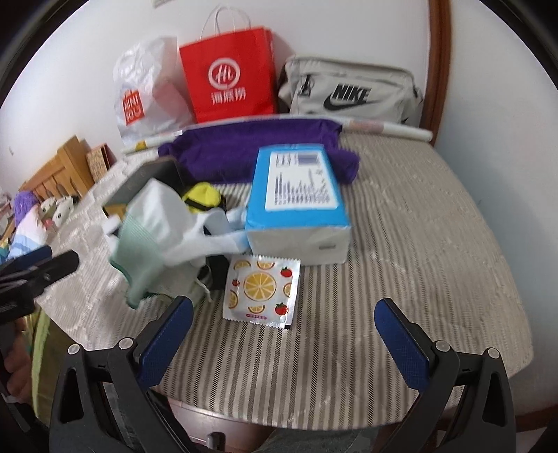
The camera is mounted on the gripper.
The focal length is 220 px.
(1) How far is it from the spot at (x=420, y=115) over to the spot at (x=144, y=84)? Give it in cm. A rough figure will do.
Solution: 85
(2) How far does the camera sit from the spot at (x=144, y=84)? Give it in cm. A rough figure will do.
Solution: 37
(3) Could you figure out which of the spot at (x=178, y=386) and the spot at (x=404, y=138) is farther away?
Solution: spot at (x=404, y=138)
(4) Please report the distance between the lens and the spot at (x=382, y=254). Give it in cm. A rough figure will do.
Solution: 22
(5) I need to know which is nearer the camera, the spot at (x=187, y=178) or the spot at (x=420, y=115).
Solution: spot at (x=187, y=178)
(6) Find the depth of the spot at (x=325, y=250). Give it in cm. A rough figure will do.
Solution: 19
